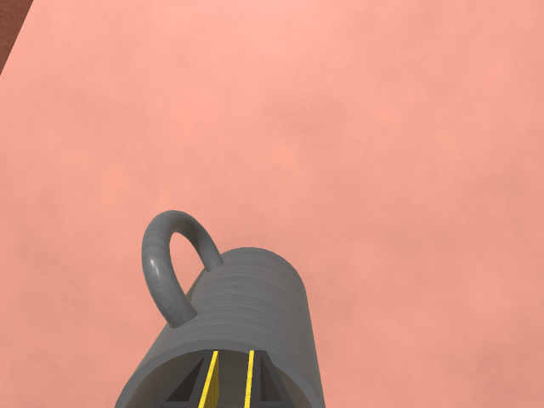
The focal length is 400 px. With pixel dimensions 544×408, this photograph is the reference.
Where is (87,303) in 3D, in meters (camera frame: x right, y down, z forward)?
(-0.109, 0.059, 0.237)

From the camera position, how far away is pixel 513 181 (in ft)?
0.725

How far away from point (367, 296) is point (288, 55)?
14.2 centimetres

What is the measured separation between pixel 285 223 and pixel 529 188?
13.7cm

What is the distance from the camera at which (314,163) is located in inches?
8.76

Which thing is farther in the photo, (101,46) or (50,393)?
(50,393)

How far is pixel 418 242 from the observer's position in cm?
22.7

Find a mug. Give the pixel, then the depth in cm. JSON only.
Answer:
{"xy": [224, 317], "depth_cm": 13.3}

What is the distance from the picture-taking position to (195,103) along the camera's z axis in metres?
0.220

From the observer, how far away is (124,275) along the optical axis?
0.768ft

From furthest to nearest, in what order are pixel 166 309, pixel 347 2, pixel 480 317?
1. pixel 480 317
2. pixel 347 2
3. pixel 166 309

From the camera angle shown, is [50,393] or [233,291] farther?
[50,393]

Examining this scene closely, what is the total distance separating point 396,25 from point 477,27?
0.042m

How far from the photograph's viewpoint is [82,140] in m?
0.224

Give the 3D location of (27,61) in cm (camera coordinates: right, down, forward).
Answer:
(-13.4, -7.8, 21.9)

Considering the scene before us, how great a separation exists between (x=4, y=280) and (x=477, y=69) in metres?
0.293

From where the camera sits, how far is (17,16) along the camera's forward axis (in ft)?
2.205

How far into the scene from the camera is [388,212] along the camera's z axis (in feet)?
0.739
